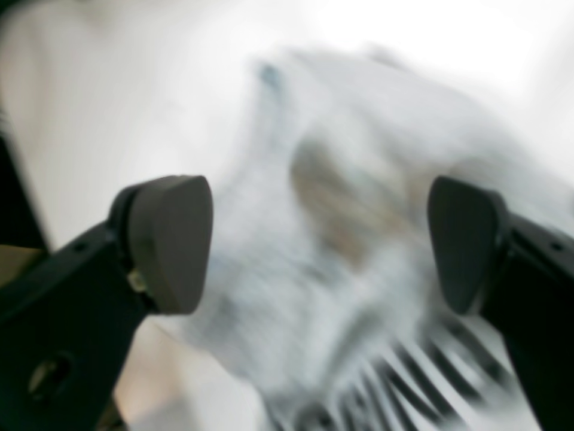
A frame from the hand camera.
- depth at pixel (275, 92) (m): 0.241
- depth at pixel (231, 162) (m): 0.251
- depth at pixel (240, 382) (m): 0.226
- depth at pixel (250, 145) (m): 0.246
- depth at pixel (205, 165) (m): 0.263
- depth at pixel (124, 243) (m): 0.073
